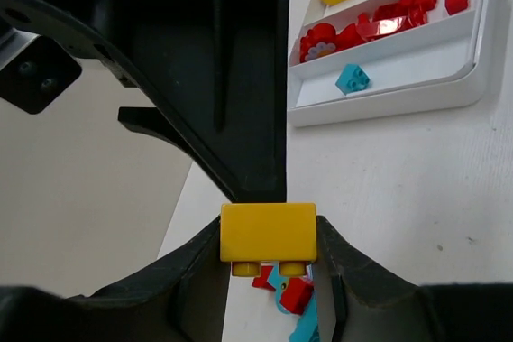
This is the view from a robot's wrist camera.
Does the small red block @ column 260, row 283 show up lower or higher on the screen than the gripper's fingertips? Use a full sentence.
In the image, the small red block @ column 260, row 283 appears lower than the gripper's fingertips.
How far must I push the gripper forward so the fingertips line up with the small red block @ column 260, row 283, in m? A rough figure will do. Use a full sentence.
Only counting the approach direction, the small red block @ column 260, row 283 is forward of the fingertip plane by 0.09 meters.
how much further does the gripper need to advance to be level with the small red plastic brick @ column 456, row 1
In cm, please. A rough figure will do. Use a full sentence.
Counting only the direction the gripper points, the small red plastic brick @ column 456, row 1 is ahead of the jaw tips by 33 centimeters.
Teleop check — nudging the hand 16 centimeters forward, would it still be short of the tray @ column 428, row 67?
Yep
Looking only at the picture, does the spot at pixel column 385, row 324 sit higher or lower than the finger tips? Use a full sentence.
The spot at pixel column 385, row 324 is lower in the picture.
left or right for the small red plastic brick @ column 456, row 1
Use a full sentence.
The small red plastic brick @ column 456, row 1 is positioned to the gripper's right.
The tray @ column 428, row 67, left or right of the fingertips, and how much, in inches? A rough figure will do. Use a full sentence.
With respect to the gripper tips, the lateral displacement of the tray @ column 428, row 67 is 7 inches right.
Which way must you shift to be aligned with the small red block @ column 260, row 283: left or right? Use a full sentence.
The side of the gripper that the small red block @ column 260, row 283 is on is the left.
